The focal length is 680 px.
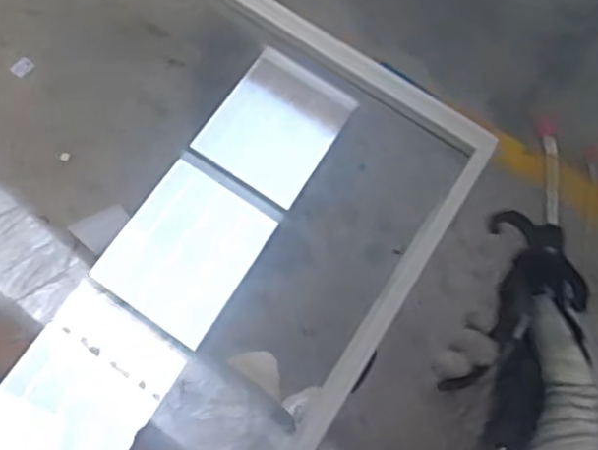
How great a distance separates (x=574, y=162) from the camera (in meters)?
1.798

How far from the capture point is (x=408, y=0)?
188.4 centimetres

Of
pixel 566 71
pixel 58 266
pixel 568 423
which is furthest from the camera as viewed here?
pixel 566 71

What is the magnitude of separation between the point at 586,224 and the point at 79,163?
115.6 cm

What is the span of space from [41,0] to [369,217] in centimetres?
97.4

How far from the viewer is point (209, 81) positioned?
168.8cm

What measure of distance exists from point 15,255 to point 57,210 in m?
0.973

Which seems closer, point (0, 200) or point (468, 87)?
point (0, 200)

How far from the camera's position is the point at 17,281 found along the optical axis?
0.536 metres

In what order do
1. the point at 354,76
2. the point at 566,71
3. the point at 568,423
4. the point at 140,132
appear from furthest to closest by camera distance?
the point at 566,71, the point at 140,132, the point at 354,76, the point at 568,423

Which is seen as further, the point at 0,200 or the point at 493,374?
the point at 0,200

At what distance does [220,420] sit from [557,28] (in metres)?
1.608

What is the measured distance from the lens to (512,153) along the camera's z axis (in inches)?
70.81

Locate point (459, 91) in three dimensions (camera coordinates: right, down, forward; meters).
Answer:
(0.410, -0.353, 1.853)

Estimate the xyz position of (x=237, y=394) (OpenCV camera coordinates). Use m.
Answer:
(-0.049, 0.128, 0.546)

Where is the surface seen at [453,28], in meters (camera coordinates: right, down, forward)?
(0.406, -0.526, 1.867)

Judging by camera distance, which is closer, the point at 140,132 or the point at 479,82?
the point at 140,132

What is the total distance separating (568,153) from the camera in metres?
1.820

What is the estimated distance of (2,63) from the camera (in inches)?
62.05

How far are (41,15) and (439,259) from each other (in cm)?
112.5

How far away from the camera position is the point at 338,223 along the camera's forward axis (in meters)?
1.621

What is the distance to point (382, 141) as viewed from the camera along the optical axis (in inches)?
63.83

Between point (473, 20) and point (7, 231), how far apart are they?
159.4cm
